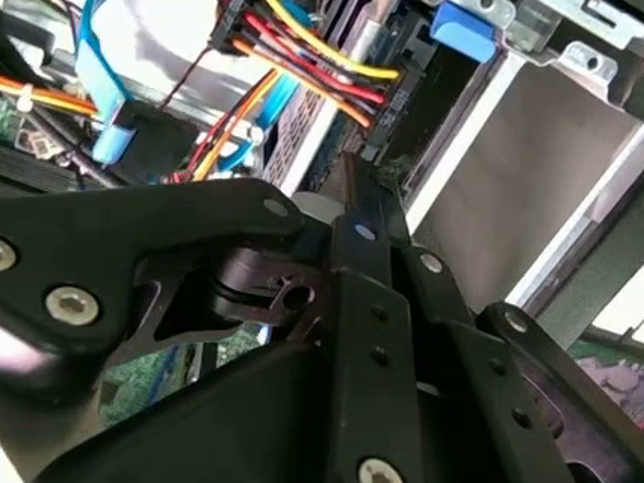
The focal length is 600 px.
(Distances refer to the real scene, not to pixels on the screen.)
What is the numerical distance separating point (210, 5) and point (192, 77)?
0.039m

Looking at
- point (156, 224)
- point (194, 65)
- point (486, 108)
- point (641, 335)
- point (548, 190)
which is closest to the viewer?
point (156, 224)

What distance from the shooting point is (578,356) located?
0.432m

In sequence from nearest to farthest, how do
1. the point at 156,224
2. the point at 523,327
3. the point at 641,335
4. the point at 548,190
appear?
the point at 156,224, the point at 523,327, the point at 548,190, the point at 641,335

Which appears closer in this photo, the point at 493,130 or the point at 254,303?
the point at 254,303

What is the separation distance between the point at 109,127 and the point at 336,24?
13.2 centimetres

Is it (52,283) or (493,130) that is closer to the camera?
(52,283)

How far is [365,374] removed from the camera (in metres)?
0.078

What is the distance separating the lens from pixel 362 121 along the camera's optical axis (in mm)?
165

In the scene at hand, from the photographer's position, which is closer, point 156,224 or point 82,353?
point 82,353

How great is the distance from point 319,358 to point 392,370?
11 mm

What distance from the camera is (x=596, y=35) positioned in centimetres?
15.8

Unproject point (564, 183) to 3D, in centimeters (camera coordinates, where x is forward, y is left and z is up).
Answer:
(22.0, -8.9, 2.1)

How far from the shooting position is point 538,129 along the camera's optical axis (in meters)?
0.249

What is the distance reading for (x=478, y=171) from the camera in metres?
0.289

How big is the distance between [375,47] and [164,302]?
102mm

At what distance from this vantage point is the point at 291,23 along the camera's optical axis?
0.506ft

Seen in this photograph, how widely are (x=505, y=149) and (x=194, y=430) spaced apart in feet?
0.765

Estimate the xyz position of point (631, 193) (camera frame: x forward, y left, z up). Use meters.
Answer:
(0.171, -0.088, 0.014)

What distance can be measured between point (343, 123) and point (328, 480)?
13.1 cm

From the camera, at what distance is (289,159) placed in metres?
0.194

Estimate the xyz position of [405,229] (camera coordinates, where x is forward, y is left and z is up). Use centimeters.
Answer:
(13.6, -1.9, 0.3)

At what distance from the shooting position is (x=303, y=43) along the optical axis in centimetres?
15.8
